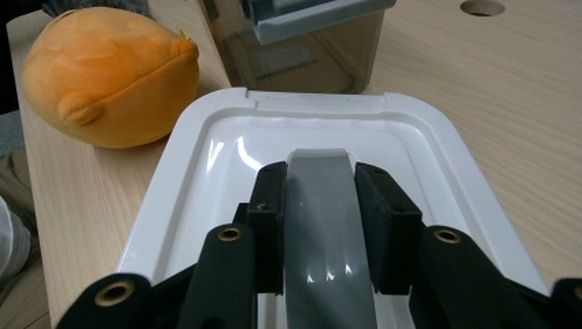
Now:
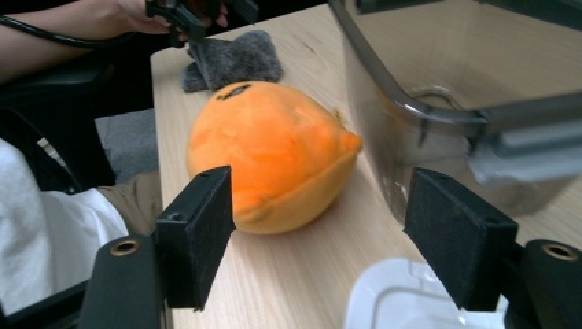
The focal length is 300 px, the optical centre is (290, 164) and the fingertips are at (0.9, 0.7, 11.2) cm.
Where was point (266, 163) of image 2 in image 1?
[92, 67]
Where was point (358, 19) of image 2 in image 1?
out of view
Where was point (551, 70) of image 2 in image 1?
out of view
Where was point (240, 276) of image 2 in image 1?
[107, 188]
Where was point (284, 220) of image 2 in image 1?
[127, 121]
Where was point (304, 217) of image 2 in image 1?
[152, 122]
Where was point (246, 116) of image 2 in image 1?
[71, 31]
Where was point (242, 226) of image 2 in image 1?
[80, 129]
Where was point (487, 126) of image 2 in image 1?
out of view
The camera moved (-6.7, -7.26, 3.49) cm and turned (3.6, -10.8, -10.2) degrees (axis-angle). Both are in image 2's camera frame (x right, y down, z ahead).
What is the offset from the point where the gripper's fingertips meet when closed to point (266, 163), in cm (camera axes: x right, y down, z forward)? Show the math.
Same point in image 1: (92, 67)
Lens distortion: small
Corrected for the turn = (92, 67) rotated by (-3.6, 10.8, 10.2) degrees = (183, 70)
Disparity in y = 70 - 163 = -93 px
Pixels from centre = 70 - 164 = -94 px
Depth = (focal length * move down - pixels from centre * move ahead) / disparity = (300 * (-7.26) - (-94) * 3.49) / (-93) = (-2178 - (-328.06)) / (-93) = -1849.94 / (-93) = 19.9 cm
Right of the camera = (x - centre x) * depth / focal length = (266 - 290) * 19.9 / 300 = -1.6 cm
Down from the camera = (y - centre y) * depth / focal length = (163 - 164) * 19.9 / 300 = -0.1 cm
Offset = (right, down, depth) - fingertips = (-1.6, -0.1, 19.9) - (0.9, 0.7, 11.2) = (-2.5, -0.8, 8.7) cm
If I closed now, would that point be between the fingertips? no
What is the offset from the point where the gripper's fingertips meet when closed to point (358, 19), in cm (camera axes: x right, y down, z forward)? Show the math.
Same point in image 1: out of view, so can't triangulate
Depth: about 31.6 cm
Right of the camera = (x - centre x) * depth / focal length = (358 - 290) * 31.6 / 300 = 7.2 cm
Down from the camera = (y - centre y) * depth / focal length = (19 - 164) * 31.6 / 300 = -15.3 cm
Offset = (right, down, depth) - fingertips = (7.2, -15.3, 31.6) - (0.9, 0.7, 11.2) = (6.3, -16.0, 20.4) cm
If I closed now, would that point be between the fingertips? no
